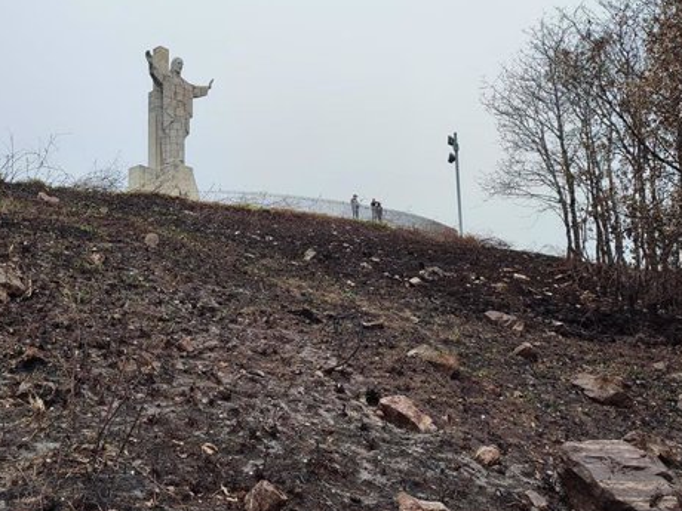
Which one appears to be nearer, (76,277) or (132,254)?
(76,277)

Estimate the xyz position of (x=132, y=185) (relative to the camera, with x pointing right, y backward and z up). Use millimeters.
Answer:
(-4446, -14933, 1485)

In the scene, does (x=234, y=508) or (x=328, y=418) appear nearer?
(x=234, y=508)

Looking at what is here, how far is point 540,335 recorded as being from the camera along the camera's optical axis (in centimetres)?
665

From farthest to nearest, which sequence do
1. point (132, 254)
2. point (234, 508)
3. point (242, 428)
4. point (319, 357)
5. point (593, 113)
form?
point (593, 113), point (132, 254), point (319, 357), point (242, 428), point (234, 508)

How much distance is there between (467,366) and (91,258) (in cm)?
314

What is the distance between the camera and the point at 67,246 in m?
6.06

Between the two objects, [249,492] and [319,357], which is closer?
[249,492]

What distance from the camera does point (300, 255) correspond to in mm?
8729

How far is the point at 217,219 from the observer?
10542 millimetres

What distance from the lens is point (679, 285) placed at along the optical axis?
8.14 m

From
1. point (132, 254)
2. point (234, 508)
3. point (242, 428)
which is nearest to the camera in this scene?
point (234, 508)

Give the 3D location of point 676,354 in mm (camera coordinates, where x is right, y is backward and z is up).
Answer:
(2994, -6512, -887)

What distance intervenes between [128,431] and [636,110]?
21.2ft

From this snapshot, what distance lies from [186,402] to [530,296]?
5.81 metres

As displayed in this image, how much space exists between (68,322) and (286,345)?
56.2 inches

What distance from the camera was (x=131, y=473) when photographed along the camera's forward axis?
2860 millimetres

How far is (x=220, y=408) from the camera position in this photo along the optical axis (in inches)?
142

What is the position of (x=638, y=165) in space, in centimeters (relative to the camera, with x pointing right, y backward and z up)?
(326, -798, 100)

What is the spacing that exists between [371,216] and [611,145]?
1139cm

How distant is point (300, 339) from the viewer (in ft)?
16.5

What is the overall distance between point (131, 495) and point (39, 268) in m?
2.95

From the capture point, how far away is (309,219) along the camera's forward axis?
13.2 meters
